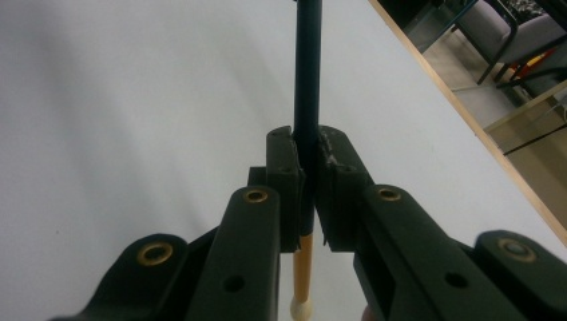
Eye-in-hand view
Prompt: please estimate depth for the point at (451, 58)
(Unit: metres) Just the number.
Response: 2.858

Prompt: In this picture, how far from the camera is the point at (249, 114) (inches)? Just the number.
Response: 8.0

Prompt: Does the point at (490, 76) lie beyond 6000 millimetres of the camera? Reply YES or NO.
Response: NO

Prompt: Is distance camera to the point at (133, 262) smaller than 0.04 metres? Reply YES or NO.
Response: NO

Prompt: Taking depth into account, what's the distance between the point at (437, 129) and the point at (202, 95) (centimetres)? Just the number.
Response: 26.9

